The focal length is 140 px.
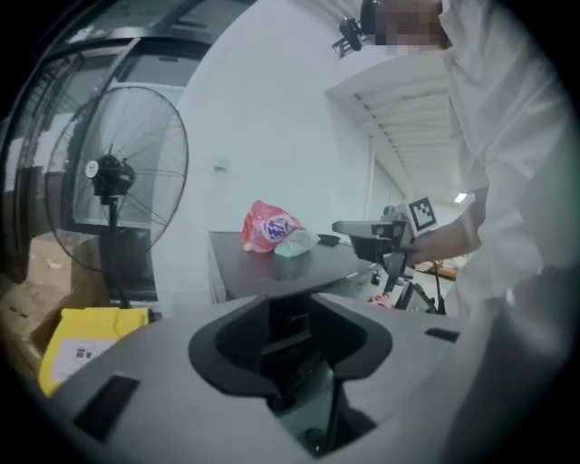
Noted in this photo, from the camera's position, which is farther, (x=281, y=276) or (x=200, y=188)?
(x=200, y=188)

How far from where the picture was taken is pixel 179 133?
1.956ft

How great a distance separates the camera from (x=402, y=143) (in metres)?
2.007

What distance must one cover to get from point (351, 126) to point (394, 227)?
2025 mm

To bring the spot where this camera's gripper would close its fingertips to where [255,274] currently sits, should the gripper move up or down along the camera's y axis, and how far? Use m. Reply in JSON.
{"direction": "down", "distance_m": 0.035}

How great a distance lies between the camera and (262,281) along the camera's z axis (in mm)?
238

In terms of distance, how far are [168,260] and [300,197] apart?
3.805 ft

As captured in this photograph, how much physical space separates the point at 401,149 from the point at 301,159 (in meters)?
2.761

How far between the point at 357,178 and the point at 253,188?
155.5 centimetres

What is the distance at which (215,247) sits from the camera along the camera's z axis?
360 millimetres

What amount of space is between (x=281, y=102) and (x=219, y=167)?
0.796 metres

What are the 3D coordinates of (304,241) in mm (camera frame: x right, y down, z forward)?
(40, 35, 395)

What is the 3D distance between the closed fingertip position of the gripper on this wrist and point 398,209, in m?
0.232

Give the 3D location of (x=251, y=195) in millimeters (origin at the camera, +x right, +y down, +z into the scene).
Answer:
(-296, -256, 980)

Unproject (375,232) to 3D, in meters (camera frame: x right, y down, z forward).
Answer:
(0.147, 0.005, 0.217)

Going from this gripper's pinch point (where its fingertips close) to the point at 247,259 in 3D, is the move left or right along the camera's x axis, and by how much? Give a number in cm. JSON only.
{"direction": "left", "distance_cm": 11.5}

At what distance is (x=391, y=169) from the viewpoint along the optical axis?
9.412 feet

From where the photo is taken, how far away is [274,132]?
96.7cm

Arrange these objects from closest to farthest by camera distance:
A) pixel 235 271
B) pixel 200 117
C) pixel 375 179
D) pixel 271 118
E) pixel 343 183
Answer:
pixel 235 271, pixel 200 117, pixel 271 118, pixel 343 183, pixel 375 179

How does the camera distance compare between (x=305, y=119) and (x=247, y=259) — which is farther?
(x=305, y=119)

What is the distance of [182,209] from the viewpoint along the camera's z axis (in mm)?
721

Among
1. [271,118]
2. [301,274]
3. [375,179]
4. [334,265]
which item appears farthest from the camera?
[375,179]

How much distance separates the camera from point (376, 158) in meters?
2.365

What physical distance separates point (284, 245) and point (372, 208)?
3.133 meters

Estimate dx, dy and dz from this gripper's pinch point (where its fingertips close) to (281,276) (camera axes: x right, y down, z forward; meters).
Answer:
(-0.028, 0.042, 0.156)

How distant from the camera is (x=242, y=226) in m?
0.984

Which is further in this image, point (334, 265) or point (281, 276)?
point (334, 265)
